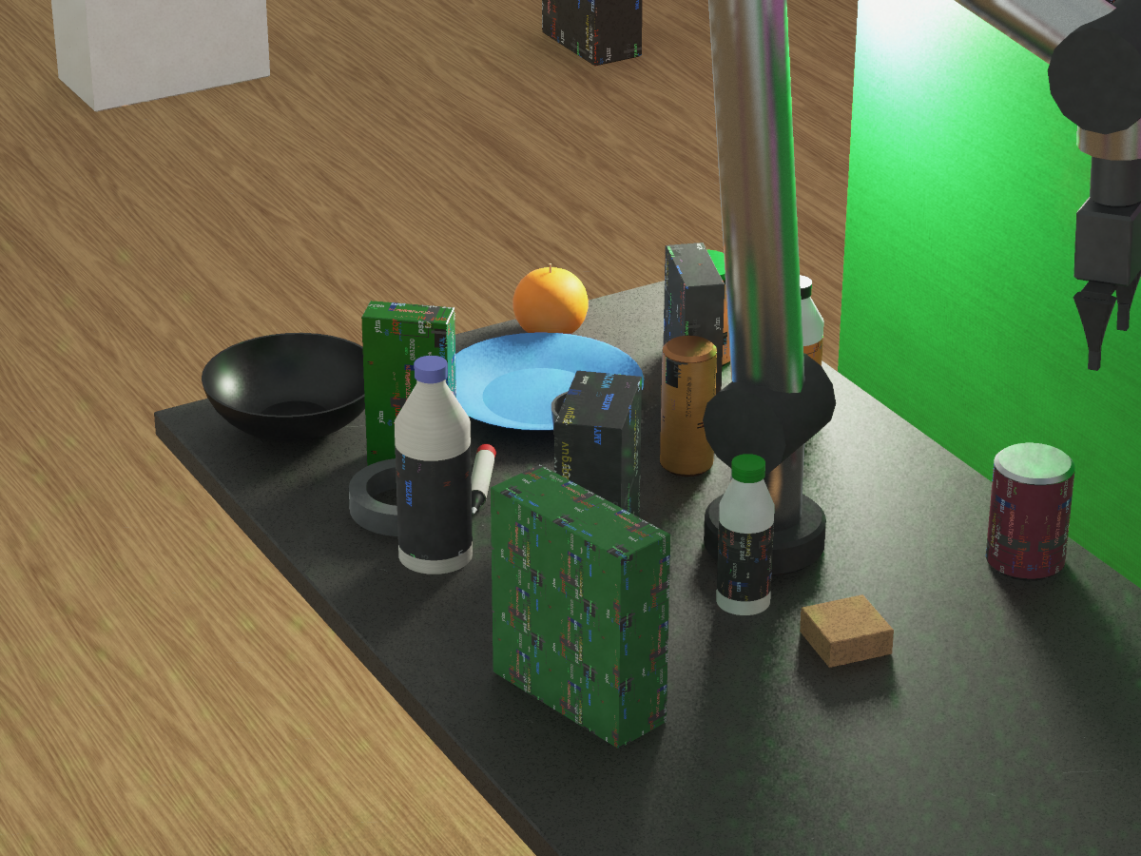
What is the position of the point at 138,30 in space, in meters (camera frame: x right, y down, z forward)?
(-0.865, -0.795, 5.501)

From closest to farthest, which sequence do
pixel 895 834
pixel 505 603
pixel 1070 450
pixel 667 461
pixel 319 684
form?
pixel 895 834 → pixel 505 603 → pixel 667 461 → pixel 1070 450 → pixel 319 684

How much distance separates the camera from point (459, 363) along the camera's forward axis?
2.885 m

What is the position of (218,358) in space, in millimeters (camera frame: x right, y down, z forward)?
(-362, -72, 2822)

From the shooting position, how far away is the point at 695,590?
2538 millimetres

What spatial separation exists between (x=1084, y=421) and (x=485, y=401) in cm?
63.6

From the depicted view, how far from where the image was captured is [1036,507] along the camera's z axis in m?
2.509

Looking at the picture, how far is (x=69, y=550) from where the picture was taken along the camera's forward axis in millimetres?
4077

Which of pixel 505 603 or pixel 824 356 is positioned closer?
pixel 505 603

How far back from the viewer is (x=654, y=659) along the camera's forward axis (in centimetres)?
230.9

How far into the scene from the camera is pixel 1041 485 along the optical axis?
2.498 meters

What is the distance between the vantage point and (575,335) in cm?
293.4

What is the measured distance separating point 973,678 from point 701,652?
0.789ft

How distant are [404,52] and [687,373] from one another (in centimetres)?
328.1

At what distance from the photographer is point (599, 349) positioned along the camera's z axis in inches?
114.71

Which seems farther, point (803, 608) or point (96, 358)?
point (96, 358)

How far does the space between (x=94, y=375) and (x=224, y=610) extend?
770 millimetres

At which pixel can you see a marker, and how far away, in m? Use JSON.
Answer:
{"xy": [481, 476], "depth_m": 2.682}

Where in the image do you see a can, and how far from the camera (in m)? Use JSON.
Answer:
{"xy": [686, 404], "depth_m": 2.675}
